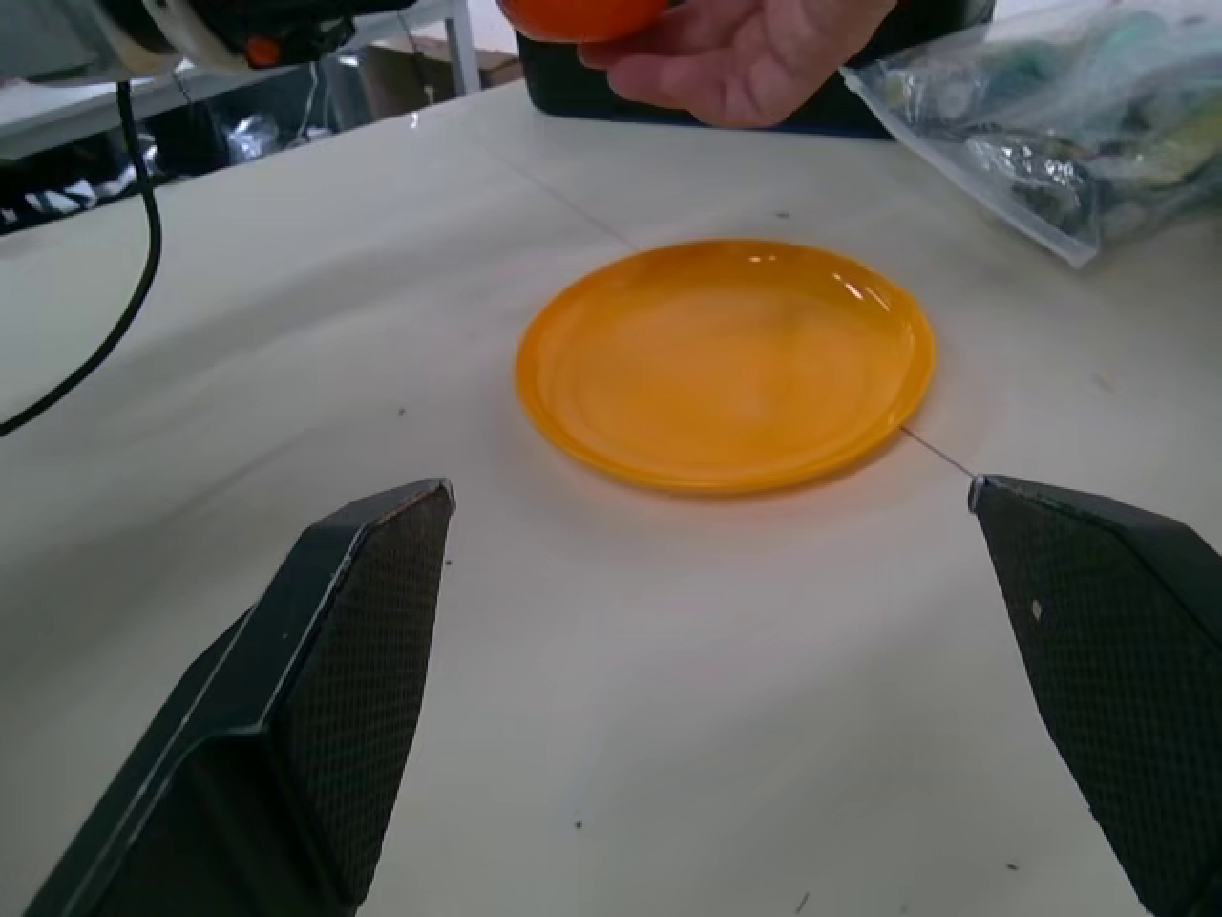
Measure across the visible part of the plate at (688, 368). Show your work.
Real size: about 19.4 cm
Edge pixels: (514, 368), (934, 368)
Size in pixels = 934 - 514 = 420 px
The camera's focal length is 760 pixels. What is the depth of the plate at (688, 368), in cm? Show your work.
Depth = focal length * real size / size in pixels = 760 * 19.4 / 420 = 35.1 cm
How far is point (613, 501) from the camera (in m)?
0.321
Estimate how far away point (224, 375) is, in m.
0.430
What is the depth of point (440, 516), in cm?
9.1
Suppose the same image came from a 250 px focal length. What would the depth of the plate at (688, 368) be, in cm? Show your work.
Depth = focal length * real size / size in pixels = 250 * 19.4 / 420 = 11.5 cm
